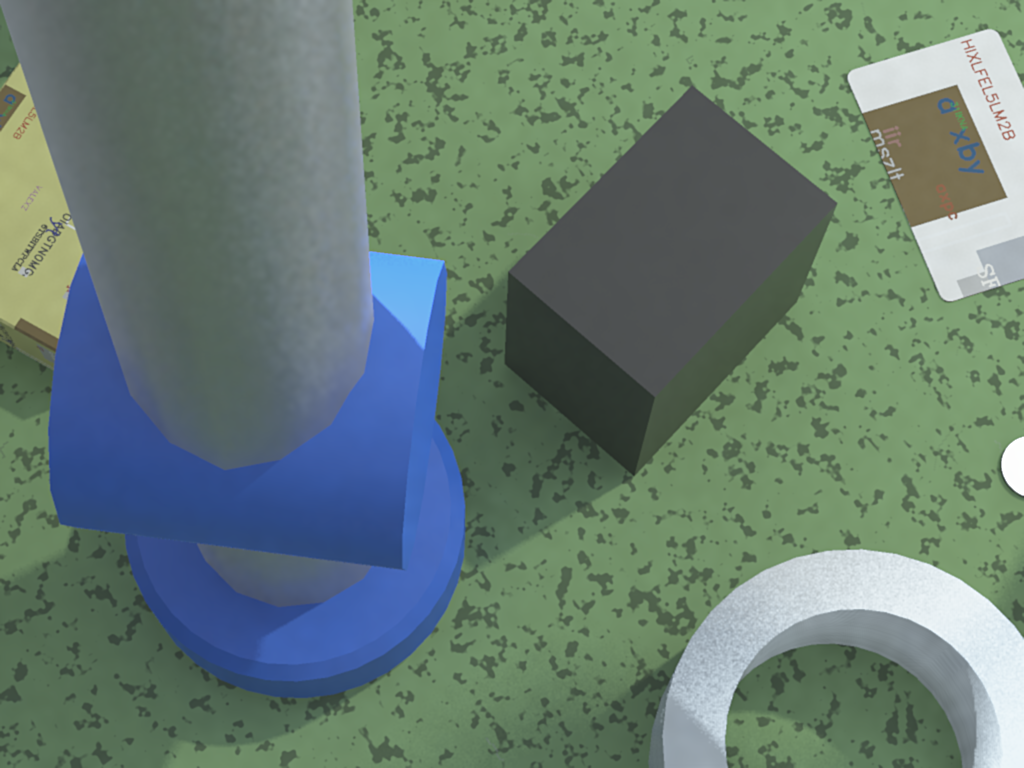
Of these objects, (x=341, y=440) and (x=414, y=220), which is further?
(x=414, y=220)

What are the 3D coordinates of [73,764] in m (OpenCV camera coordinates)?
(-0.129, 0.112, 0.606)

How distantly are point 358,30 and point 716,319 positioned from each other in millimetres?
185

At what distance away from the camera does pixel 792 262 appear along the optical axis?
23.30 inches

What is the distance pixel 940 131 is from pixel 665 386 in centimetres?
17.0

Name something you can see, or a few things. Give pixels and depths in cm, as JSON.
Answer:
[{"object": "block", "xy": [662, 278], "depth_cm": 57.4}]

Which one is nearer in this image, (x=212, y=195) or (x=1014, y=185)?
(x=212, y=195)

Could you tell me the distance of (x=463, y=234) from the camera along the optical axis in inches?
26.05

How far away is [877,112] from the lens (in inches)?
26.66

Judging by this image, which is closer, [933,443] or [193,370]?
[193,370]

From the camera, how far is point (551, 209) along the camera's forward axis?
26.18 inches

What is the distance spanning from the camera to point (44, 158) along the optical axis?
25.09 inches

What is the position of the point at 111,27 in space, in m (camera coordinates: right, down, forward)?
(-0.060, -0.053, 0.307)

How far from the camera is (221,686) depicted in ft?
2.014

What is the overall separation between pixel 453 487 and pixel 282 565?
7.5 cm

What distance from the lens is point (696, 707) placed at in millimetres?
566

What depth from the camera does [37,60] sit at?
1.085 ft

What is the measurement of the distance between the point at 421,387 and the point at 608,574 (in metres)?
0.174
